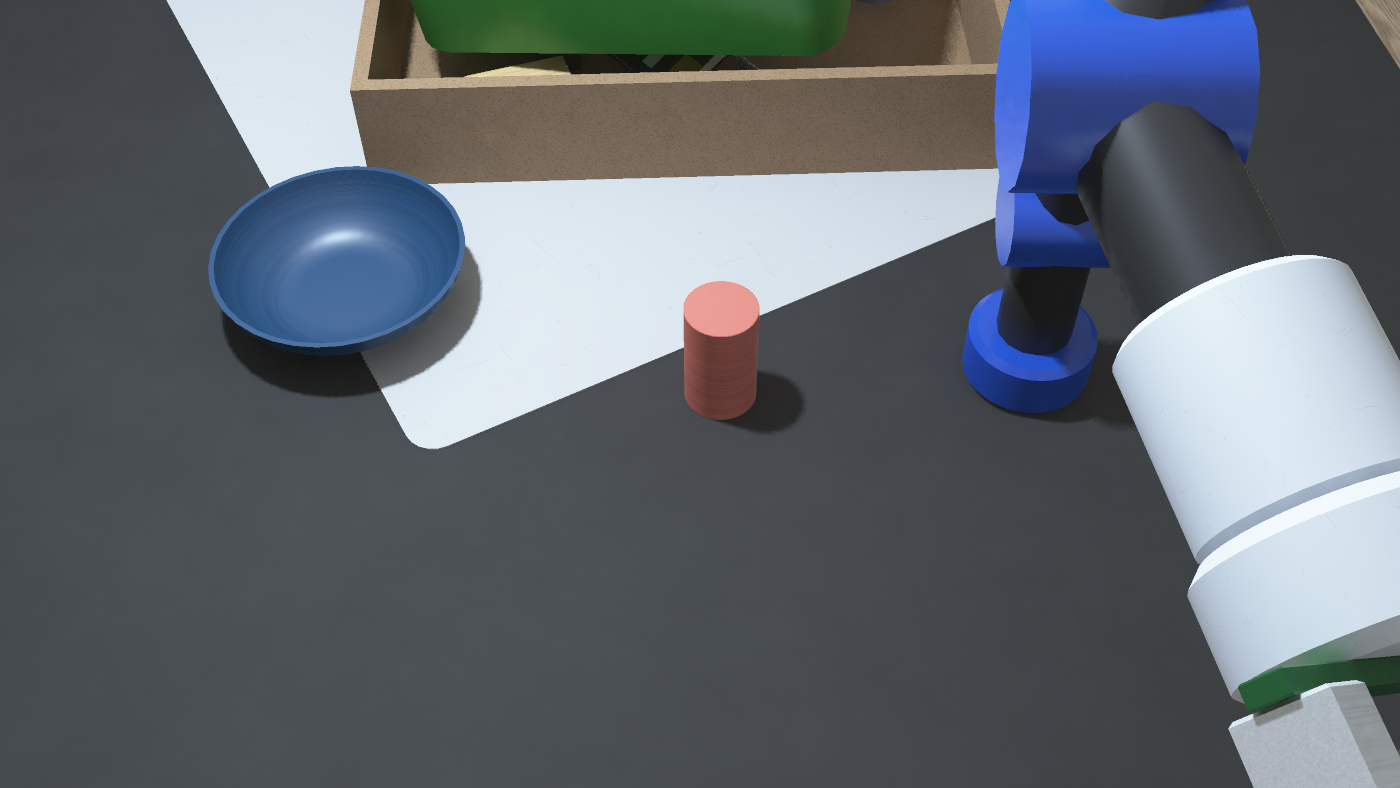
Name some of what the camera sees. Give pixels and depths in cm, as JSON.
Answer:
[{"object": "cylinder", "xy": [720, 349], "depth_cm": 79.4}]

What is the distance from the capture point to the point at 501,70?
3.202ft

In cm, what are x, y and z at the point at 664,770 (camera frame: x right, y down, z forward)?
(-1.6, 17.3, 70.7)

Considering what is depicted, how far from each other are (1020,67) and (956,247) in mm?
524

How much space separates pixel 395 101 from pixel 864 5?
1.146ft

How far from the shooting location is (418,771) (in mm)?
707

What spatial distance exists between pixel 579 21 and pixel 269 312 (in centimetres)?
25.5

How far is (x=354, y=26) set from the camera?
105.9cm

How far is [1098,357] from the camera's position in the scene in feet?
2.845

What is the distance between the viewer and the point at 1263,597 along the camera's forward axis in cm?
33.7

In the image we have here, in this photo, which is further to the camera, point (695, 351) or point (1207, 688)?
point (695, 351)

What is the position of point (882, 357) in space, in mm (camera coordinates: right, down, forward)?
(103, -21, 867)

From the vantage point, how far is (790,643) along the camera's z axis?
0.750 metres

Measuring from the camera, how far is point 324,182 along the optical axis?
0.914 metres

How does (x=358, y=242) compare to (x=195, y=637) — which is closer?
(x=195, y=637)

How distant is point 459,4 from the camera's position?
3.082 ft

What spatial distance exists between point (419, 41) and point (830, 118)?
11.87 inches

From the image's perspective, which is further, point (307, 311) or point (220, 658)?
point (307, 311)
